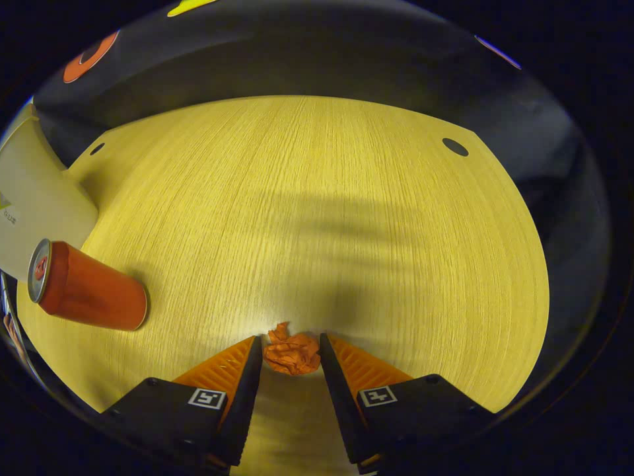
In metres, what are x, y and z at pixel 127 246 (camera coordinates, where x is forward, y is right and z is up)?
(0.190, -0.242, -0.011)

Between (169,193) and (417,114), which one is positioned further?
(417,114)

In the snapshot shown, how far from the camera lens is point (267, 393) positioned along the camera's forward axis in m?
0.128

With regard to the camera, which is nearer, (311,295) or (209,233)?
(311,295)

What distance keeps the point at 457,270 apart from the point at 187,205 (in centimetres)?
33.4

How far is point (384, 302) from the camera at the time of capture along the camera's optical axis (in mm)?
186

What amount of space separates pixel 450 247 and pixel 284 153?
252 mm

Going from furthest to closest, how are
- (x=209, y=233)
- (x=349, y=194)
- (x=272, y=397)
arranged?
(x=349, y=194) > (x=209, y=233) > (x=272, y=397)

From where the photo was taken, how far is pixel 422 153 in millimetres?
288

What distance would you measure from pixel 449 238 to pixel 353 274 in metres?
0.135

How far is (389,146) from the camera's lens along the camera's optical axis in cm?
28.8

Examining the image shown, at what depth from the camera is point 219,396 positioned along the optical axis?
0.178 ft

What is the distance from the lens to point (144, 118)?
32.6cm

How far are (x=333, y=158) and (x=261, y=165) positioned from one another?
0.314 feet

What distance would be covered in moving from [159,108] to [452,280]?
66.5 cm

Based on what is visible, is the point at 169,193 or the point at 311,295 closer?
the point at 311,295

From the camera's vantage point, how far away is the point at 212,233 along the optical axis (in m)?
0.206

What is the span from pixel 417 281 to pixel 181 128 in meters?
0.473

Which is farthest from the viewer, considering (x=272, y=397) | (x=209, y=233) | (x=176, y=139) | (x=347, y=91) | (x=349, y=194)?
(x=347, y=91)

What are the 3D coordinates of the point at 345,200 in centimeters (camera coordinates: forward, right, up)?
(23.4, 3.2, 4.7)

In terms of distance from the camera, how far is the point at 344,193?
0.783 feet

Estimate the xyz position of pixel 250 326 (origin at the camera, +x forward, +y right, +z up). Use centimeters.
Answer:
(16.5, -5.7, -8.9)

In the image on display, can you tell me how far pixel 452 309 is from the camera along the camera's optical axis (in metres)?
0.185
